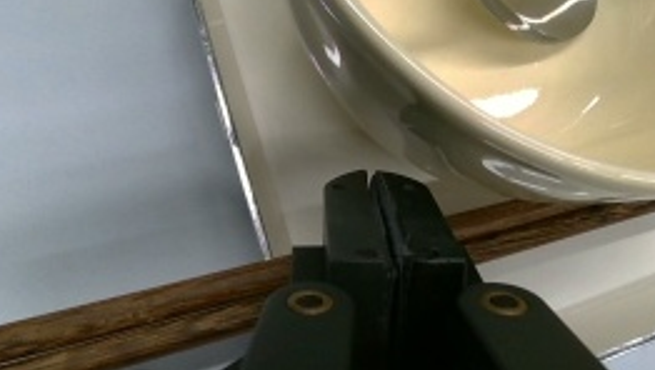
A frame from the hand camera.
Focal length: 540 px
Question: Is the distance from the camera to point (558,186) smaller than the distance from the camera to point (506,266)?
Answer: Yes.

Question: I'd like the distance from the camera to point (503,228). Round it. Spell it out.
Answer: Five inches.

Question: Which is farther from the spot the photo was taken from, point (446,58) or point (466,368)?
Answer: Point (446,58).

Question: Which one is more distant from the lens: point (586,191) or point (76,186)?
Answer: Point (76,186).

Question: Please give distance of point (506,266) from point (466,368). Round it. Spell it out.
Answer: Three inches.

